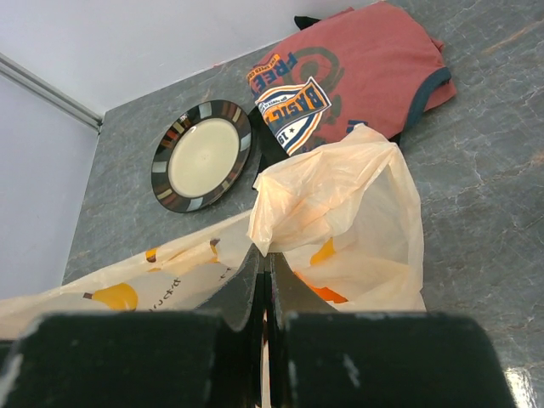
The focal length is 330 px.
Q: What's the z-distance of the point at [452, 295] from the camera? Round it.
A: 36 centimeters.
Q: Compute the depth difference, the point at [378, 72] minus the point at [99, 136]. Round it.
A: -40 centimeters.
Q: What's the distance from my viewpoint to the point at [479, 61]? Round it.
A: 44 centimeters.
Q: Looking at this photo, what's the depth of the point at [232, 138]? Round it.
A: 59 centimeters.
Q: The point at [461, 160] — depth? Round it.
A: 41 centimeters.
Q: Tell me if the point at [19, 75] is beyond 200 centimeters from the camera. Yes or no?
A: No.
